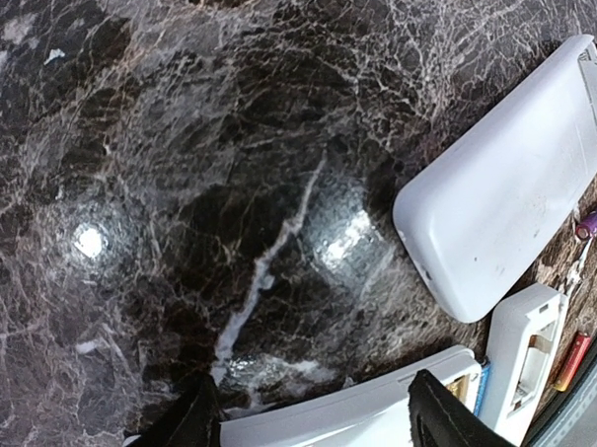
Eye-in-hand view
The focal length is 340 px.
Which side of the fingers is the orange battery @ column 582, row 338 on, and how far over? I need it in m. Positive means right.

+0.177

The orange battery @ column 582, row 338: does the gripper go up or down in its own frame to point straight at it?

down

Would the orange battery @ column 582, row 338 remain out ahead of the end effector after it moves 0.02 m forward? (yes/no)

Yes.

